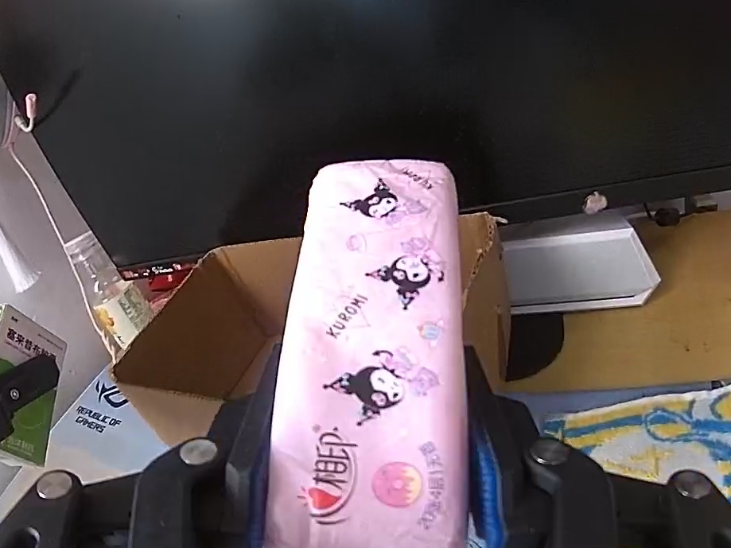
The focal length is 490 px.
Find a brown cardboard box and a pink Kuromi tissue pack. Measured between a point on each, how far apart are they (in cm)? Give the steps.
Brown cardboard box: pixel (204, 349), depth ≈ 37.2 cm
Pink Kuromi tissue pack: pixel (367, 468), depth ≈ 7.8 cm
Gap in the image plane ≈ 14.4 cm
Depth gap = 37.2 − 7.8 = 29.4 cm
Straight-line distance = √(gap in the image plane² + depth gap²) = √(14.4² + 29.4²) = 32.7 cm
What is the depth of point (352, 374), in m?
0.090
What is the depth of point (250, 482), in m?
0.071
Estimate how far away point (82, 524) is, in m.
0.058
